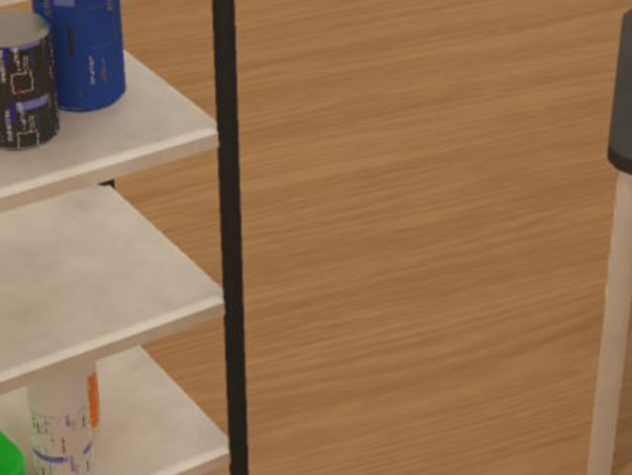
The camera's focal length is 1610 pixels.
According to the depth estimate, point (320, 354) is 7.2 ft from the camera.
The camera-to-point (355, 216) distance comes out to 8.2 ft.
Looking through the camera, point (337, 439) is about 6.7 ft away.
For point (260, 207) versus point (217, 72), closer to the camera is point (217, 72).
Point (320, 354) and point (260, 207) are 1.3 ft apart.
